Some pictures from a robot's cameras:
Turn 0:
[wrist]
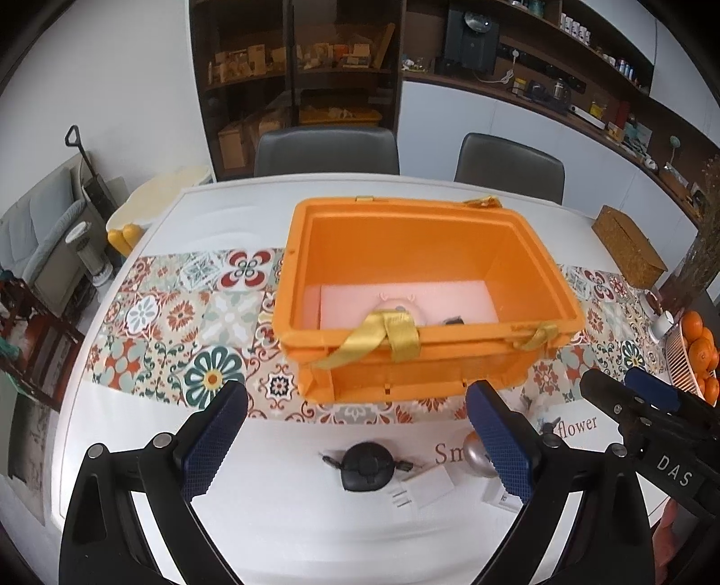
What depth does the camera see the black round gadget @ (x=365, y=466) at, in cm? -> 24.3 centimetres
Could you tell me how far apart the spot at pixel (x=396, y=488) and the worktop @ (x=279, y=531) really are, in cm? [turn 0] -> 13.5 centimetres
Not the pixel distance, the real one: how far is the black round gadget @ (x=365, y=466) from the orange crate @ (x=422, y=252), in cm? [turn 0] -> 27.0 centimetres
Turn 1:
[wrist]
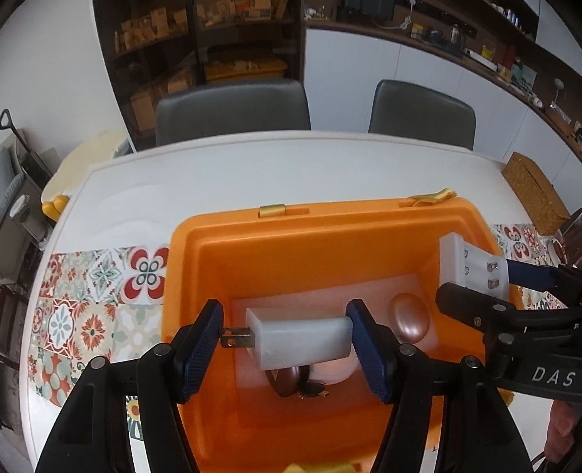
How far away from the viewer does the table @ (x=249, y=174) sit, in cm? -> 42.9 centimetres
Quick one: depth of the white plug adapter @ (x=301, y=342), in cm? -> 10.0 centimetres
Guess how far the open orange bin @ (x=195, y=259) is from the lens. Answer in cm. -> 17.0 centimetres
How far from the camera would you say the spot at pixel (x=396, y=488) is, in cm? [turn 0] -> 24.8 centimetres
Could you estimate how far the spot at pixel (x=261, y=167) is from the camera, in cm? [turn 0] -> 64.0 centimetres
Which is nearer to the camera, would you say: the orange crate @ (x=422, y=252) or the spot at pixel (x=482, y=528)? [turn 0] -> the spot at pixel (x=482, y=528)
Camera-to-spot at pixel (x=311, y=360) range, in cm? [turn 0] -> 20.9 centimetres
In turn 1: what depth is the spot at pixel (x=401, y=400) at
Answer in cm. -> 5.0 centimetres
